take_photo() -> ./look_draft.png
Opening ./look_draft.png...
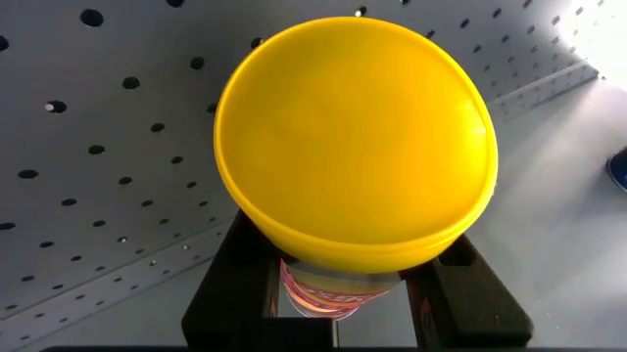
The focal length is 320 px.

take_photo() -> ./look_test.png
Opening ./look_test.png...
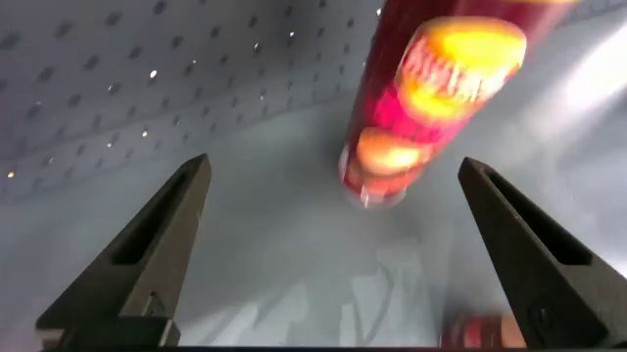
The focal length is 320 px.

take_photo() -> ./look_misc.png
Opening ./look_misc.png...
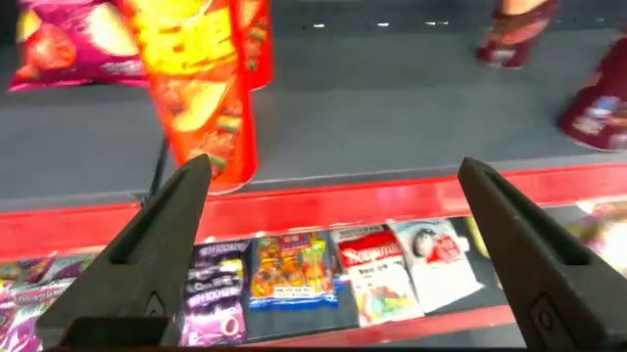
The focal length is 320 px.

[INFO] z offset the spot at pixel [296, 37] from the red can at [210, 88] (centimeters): 27.3
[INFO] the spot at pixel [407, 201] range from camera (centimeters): 27.9
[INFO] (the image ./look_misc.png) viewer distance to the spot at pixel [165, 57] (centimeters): 16.7
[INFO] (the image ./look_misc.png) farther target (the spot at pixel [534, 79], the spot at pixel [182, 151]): spot at pixel [534, 79]
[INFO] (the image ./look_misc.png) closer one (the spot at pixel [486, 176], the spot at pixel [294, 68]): spot at pixel [486, 176]
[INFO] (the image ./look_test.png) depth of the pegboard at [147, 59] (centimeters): 22.2
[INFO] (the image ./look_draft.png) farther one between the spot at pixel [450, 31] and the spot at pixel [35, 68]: spot at pixel [450, 31]
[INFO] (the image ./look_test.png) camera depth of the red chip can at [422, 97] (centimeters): 14.9
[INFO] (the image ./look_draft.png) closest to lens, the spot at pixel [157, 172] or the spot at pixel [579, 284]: spot at pixel [157, 172]
